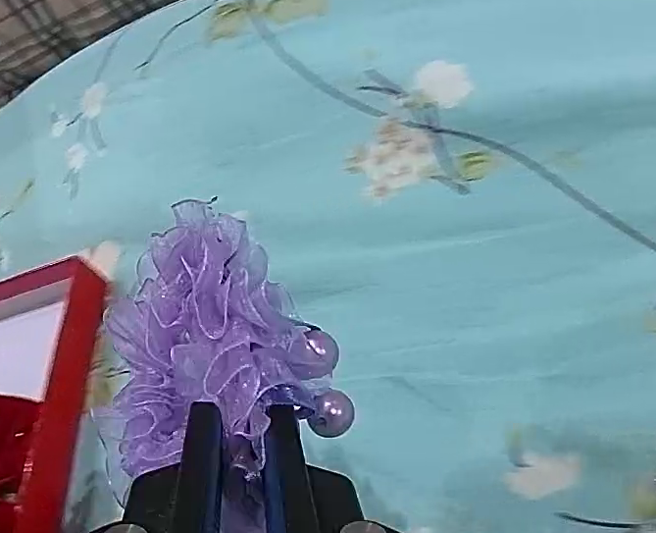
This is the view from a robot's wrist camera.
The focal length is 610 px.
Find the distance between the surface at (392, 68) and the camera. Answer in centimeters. The depth is 29.2 centimeters.
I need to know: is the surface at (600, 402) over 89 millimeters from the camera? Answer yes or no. Yes
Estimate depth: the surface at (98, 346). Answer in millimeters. 312 millimeters from the camera.
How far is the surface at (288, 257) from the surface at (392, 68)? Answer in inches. Straight line: 4.3 inches.
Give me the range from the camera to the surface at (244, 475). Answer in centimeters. I'd say 10.9 centimeters.
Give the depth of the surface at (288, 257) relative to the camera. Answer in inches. It's about 11.3 inches away.
